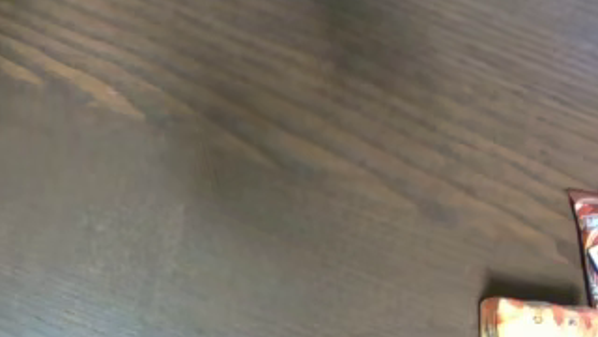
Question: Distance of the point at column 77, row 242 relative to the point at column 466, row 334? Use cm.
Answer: 21.8cm

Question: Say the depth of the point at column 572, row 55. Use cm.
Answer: 39.3cm

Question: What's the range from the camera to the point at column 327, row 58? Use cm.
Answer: 36.3cm

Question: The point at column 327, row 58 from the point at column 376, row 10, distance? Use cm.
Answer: 4.3cm

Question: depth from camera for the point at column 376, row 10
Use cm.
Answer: 37.5cm

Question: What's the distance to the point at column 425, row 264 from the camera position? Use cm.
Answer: 35.0cm

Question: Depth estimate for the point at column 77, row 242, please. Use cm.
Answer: 31.5cm

